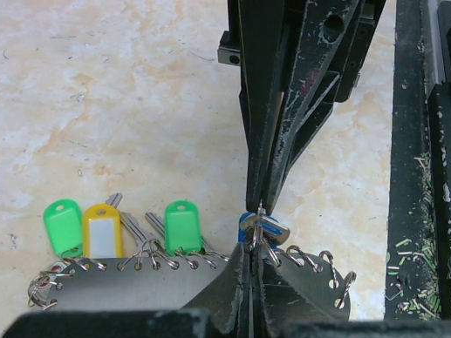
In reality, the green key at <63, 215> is 0.8 inches wide.
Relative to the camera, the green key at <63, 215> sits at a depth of 8.5 inches.
